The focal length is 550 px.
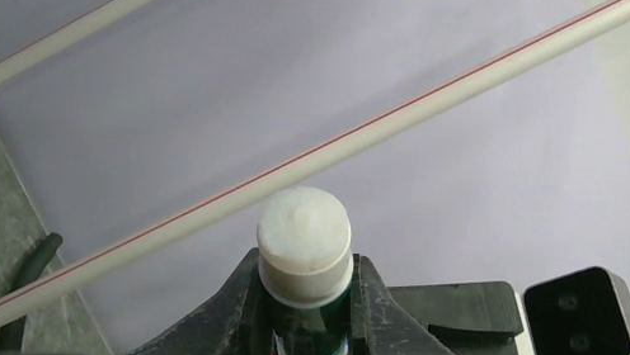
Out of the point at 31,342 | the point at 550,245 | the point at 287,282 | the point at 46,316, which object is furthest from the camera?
the point at 550,245

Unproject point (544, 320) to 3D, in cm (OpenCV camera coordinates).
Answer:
(10.5, 6.5, 24.3)

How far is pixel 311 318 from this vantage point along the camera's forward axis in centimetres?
11.9

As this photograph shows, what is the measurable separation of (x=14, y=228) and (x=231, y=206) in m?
0.422

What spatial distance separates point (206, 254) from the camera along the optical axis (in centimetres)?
86.9

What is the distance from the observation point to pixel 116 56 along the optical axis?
0.850 meters

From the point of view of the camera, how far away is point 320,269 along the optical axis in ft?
0.346

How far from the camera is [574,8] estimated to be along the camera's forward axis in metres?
0.830

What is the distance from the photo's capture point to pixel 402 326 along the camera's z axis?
0.092 metres

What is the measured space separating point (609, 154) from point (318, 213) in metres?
0.895

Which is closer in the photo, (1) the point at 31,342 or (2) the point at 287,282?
(2) the point at 287,282

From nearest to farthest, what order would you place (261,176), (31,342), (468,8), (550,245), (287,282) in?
(287,282), (261,176), (31,342), (468,8), (550,245)

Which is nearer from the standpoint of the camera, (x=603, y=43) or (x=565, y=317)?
(x=565, y=317)

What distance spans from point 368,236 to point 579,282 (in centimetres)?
64.6

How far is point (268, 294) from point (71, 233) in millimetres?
854

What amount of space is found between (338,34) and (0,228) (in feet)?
1.777

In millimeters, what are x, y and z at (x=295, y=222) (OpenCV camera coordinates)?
(-4, 9, 105)

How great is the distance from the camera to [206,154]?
858 millimetres

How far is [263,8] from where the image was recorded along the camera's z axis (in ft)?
2.726

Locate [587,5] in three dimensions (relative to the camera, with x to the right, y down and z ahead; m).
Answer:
(0.426, -0.268, 0.843)

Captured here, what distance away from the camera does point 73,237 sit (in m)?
0.884
